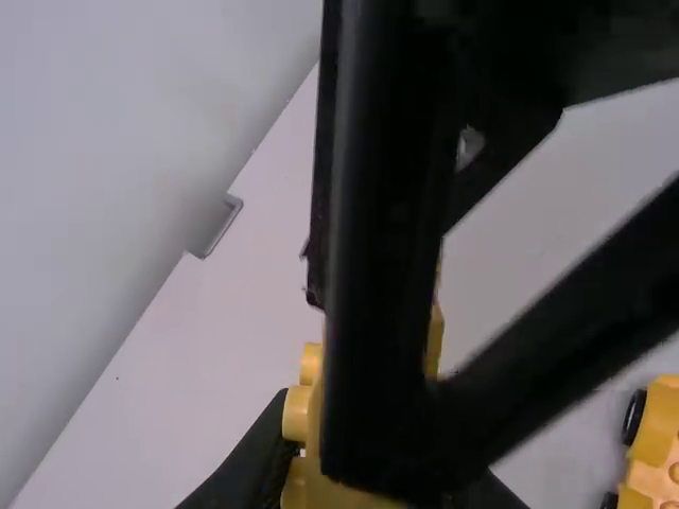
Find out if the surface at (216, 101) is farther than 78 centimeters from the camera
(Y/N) N
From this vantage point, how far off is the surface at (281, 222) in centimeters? 35.2 centimeters
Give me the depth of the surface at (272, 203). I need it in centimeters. 36.7 centimeters
